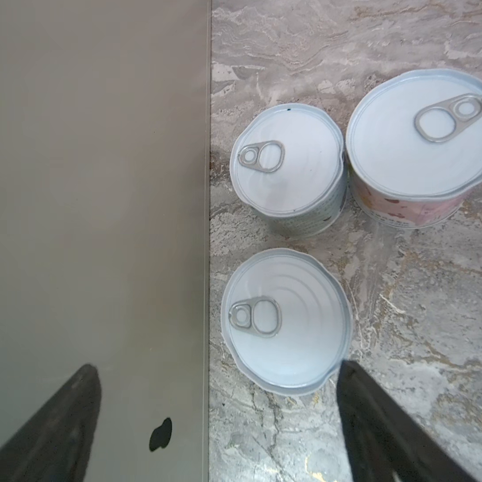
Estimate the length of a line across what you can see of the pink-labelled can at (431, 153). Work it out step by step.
Actual size ≈ 7.4 cm
Endpoints: (368, 93), (470, 190)
Apparent size = √((470 − 368)² + (190 − 93)²) = 141 px
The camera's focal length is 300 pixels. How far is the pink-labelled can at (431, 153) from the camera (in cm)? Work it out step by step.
Distance = focal length × actual size ÷ apparent size = 300 × 7.4 ÷ 141 = 15.7 cm
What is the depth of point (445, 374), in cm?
18.1
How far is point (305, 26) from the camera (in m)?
0.288
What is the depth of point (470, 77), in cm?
16.0
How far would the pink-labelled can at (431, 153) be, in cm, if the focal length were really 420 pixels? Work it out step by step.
Distance = focal length × actual size ÷ apparent size = 420 × 7.4 ÷ 141 = 22.0 cm
